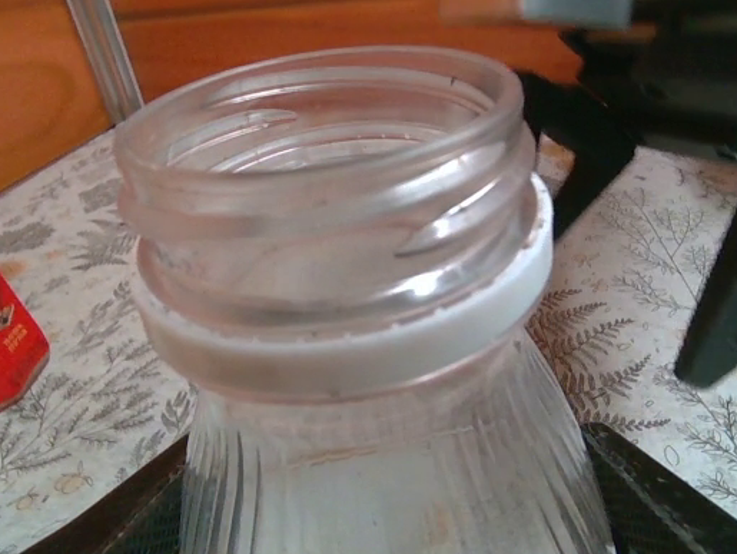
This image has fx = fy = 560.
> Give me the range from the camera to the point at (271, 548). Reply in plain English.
2.9 inches, roughly.
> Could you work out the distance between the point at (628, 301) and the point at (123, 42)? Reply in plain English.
The distance is about 28.3 inches.
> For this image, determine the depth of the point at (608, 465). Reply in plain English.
Looks like 3.0 inches.
